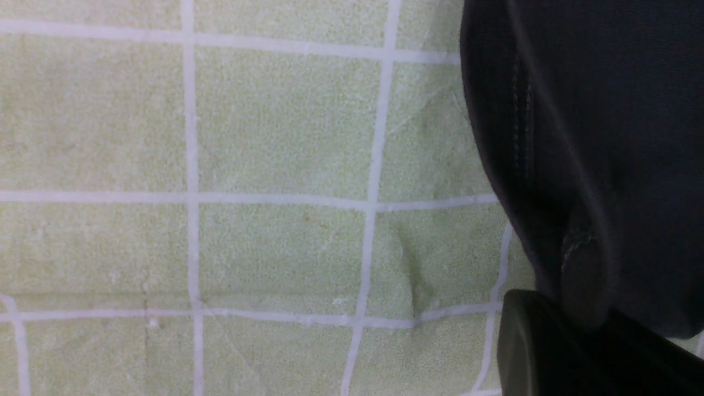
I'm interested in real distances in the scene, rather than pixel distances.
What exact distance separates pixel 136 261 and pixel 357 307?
0.066 m

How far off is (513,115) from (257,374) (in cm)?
11.0

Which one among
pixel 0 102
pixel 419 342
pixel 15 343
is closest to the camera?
pixel 0 102

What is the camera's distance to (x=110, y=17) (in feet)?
0.372

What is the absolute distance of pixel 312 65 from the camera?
12.6cm

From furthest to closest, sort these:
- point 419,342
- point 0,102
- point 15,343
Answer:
point 419,342 → point 15,343 → point 0,102

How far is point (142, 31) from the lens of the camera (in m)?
0.116

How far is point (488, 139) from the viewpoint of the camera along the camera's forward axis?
13.5 cm

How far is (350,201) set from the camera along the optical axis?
14.2 cm

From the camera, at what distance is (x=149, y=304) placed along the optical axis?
14.2cm

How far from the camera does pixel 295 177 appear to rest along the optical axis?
0.136 meters

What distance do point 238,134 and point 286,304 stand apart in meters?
0.054

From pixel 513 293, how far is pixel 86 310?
0.373 ft

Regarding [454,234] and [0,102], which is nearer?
[0,102]

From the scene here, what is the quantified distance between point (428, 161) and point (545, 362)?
0.229 feet

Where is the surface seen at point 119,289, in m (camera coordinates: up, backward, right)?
(-0.024, -0.138, -0.065)

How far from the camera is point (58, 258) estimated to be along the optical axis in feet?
0.431

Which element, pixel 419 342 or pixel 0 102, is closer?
pixel 0 102

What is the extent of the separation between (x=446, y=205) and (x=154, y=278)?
8.6 centimetres

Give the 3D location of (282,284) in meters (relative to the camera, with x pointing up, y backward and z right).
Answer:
(-0.024, -0.147, -0.021)

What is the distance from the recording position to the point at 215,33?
0.119m

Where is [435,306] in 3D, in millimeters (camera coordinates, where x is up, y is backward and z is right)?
(-33, -162, 26)
